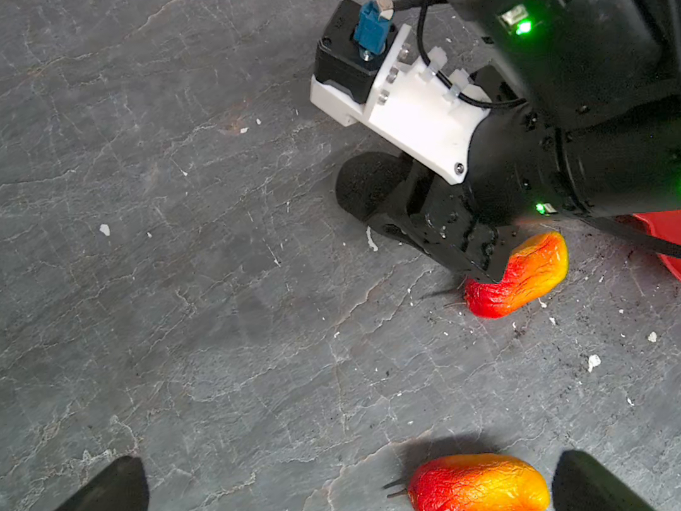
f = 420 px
Work out whether the surface at [655, 39] or the surface at [141, 374] is the more distant one. Answer: the surface at [141, 374]
What's the camera depth reading for the surface at [594, 153], in centimeters? Answer: 16.1 centimetres
Do you think the surface at [408, 228] or the surface at [236, 43] is closer to the camera? Answer: the surface at [408, 228]
The surface at [442, 99] and the surface at [211, 223]: which of them is farther from the lens? Answer: the surface at [211, 223]
In three-dimensional space, how far apart are the surface at [236, 43] and the surface at [655, 39], in centimeters? Answer: 34.1 centimetres
